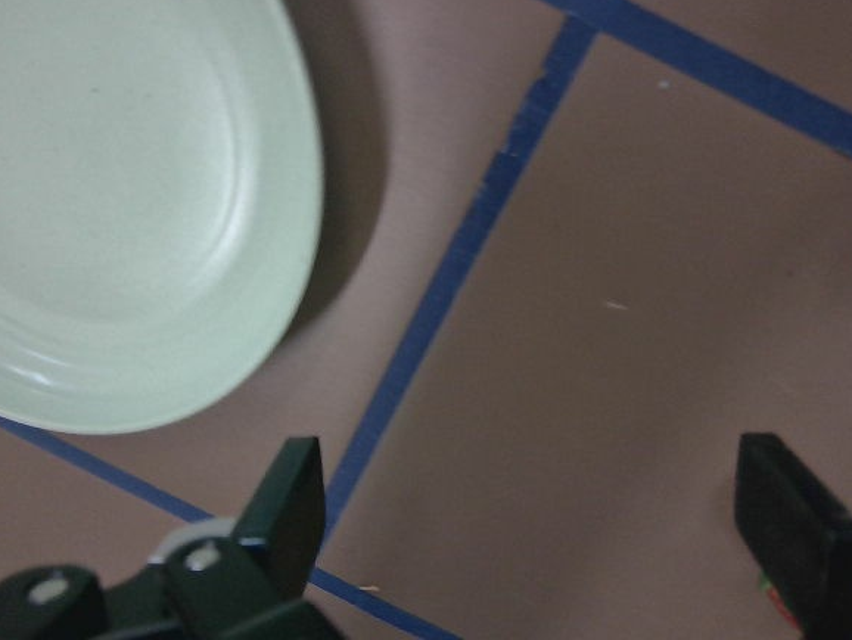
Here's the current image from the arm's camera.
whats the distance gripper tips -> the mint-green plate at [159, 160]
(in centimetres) 14.1
